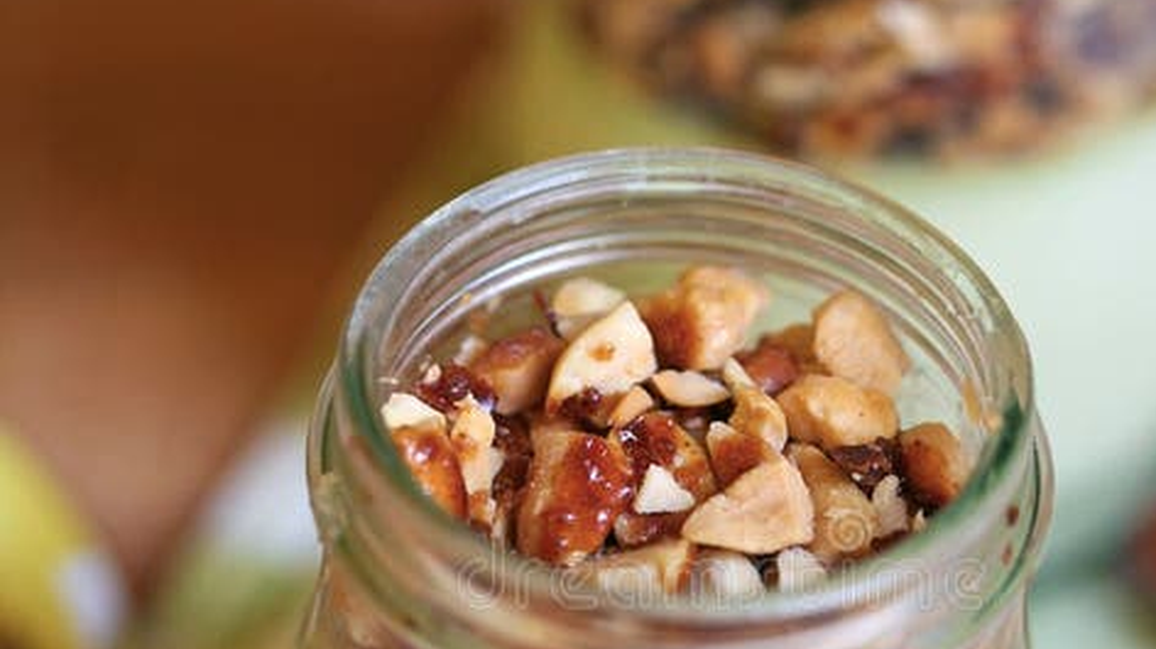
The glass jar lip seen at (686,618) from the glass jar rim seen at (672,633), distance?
0.2 cm
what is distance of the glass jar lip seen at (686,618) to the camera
34.6 cm
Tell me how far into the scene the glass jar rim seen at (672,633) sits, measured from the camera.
34.7 cm
